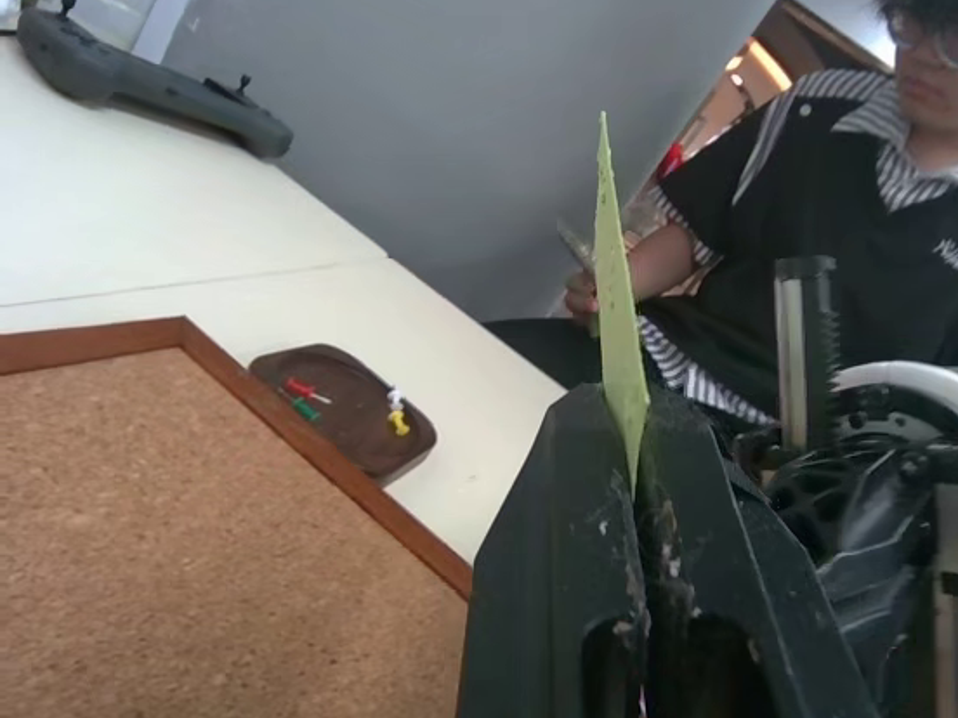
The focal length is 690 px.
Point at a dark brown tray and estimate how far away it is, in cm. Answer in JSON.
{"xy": [356, 424], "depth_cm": 34.6}
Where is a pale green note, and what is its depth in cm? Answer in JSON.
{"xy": [630, 363], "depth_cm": 8.4}
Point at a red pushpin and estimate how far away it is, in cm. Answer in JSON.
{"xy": [299, 389], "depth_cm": 33.8}
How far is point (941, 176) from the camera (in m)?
0.789
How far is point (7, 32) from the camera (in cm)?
51.7
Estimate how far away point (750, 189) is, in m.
0.913
